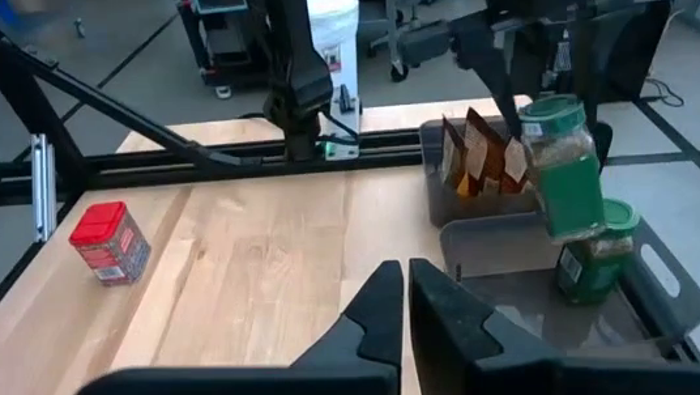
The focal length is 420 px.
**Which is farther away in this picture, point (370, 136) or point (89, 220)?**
Point (370, 136)

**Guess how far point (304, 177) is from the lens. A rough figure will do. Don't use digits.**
Sixty-five centimetres

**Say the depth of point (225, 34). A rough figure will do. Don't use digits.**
Two hundred seventy-one centimetres

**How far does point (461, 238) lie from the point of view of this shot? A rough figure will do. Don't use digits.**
Forty-five centimetres

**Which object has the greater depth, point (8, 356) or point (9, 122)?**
Point (9, 122)

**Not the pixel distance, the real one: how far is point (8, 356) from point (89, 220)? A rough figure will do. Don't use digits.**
Sixteen centimetres

